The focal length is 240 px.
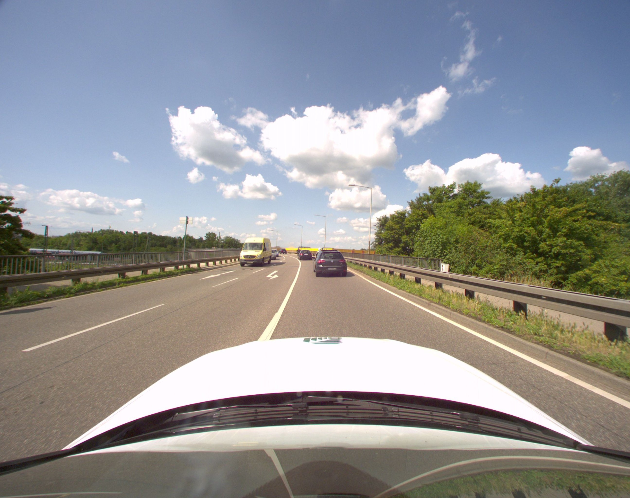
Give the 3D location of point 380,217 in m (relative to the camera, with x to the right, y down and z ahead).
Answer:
(7.11, -3.42, 27.22)

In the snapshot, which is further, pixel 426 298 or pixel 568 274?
pixel 568 274

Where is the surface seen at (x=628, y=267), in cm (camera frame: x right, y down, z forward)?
(1314, 85, 1002)

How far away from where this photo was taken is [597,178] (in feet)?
235

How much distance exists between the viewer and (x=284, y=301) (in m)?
6.95

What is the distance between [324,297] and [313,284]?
118 inches

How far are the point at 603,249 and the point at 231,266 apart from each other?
23.8 metres

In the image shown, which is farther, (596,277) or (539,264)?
(539,264)

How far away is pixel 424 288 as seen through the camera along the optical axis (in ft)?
23.8

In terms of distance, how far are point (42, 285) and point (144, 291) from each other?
4.10 m

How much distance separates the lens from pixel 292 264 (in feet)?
78.3

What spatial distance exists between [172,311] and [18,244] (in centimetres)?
1201

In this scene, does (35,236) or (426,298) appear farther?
(35,236)

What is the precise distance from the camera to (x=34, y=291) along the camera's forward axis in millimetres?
7087

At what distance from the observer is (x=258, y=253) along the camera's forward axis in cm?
2059

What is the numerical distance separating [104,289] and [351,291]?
9229mm

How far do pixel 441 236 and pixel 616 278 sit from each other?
258 inches

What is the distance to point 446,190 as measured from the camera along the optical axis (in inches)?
1002

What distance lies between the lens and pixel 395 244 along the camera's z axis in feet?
80.0

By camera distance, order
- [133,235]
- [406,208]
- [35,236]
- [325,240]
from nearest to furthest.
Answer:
[35,236]
[406,208]
[133,235]
[325,240]

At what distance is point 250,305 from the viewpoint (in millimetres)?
6455

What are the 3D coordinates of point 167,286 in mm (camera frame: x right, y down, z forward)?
(-6387, 1592, 9901)

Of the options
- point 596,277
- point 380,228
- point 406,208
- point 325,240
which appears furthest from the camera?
point 325,240
